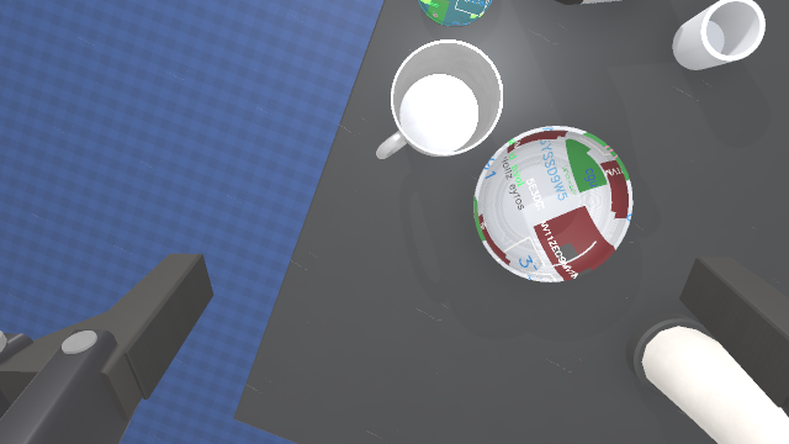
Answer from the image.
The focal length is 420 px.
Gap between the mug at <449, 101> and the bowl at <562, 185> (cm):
2.2
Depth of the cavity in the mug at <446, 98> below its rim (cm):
9.9
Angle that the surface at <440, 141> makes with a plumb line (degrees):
90
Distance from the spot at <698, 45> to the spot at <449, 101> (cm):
23.4
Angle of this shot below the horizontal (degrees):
83
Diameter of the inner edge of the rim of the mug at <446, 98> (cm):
8.8
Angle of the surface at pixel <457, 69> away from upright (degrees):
2
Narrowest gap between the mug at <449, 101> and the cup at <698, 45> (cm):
19.8
